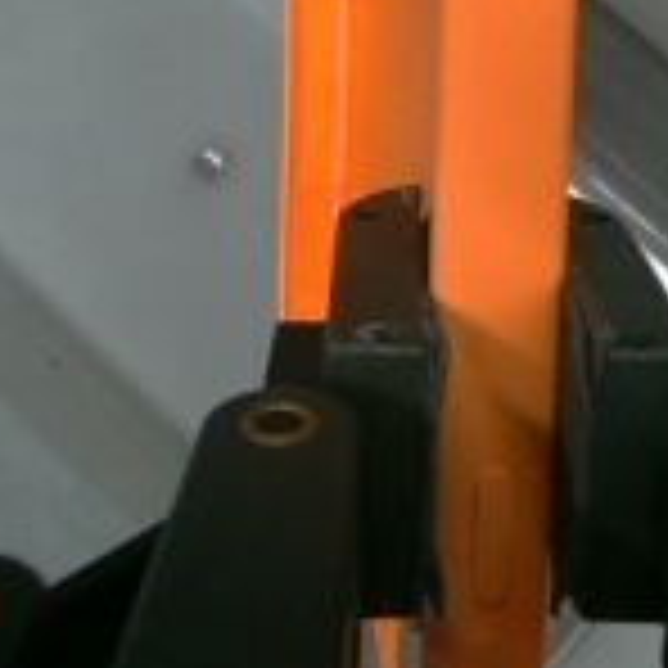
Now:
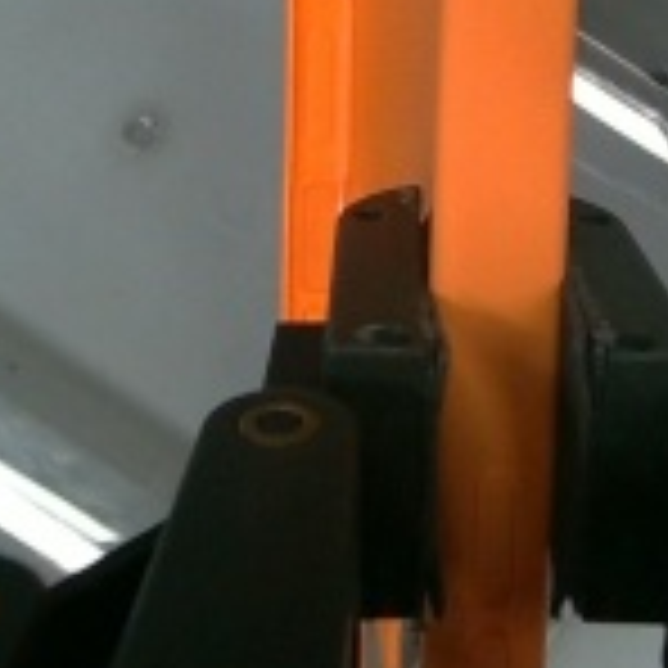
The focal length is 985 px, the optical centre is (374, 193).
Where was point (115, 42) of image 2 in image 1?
[199, 81]
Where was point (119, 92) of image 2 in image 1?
[197, 124]
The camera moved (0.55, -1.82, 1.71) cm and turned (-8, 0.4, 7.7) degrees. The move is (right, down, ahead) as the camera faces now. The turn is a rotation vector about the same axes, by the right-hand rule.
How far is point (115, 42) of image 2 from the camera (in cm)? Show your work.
Match in image 1: (199, 81)
Lens distortion: small
Corrected for the turn = (199, 81) rotated by (8, -0.4, -7.7) degrees = (164, -35)
Parallax in y = -35 − 42 = -77 px
Pixels from centre = -35 − 193 = -228 px
Depth = (focal length × move down − pixels from centre × move ahead) / parallax = (985 × (-1.82) − (-228) × 1.71) / (-77) = (-1792.7 − (-389.88)) / (-77) = -1402.82 / (-77) = 18.2 cm
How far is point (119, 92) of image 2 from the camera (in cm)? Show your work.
Match in image 1: (197, 124)
Lens distortion: small
Corrected for the turn = (197, 124) rotated by (8, -0.4, -7.7) degrees = (169, 9)
Parallax in y = 9 − 92 = -83 px
Pixels from centre = 9 − 193 = -184 px
Depth = (focal length × move down − pixels from centre × move ahead) / parallax = (985 × (-1.82) − (-184) × 1.71) / (-83) = (-1792.7 − (-314.64)) / (-83) = -1478.06 / (-83) = 17.8 cm
